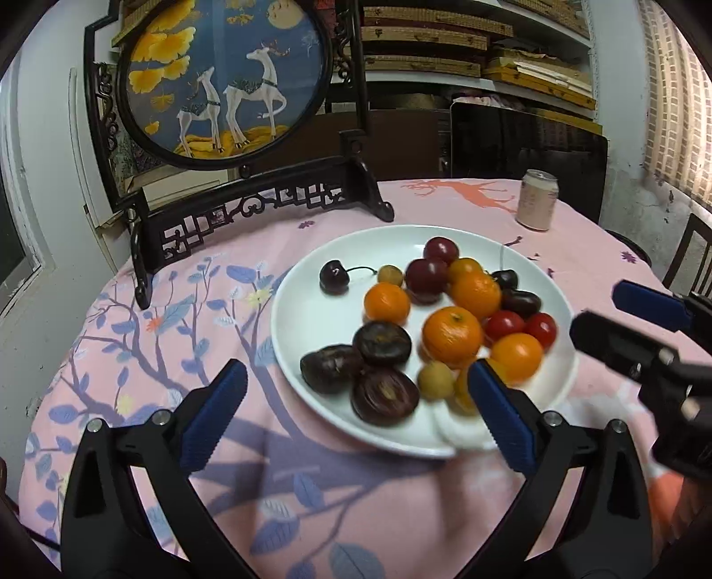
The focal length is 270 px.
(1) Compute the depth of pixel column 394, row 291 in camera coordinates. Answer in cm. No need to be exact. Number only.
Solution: 21
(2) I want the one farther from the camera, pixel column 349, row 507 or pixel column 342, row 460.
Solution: pixel column 342, row 460
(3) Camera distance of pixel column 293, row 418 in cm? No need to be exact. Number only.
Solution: 17
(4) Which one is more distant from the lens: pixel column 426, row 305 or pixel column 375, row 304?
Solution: pixel column 426, row 305
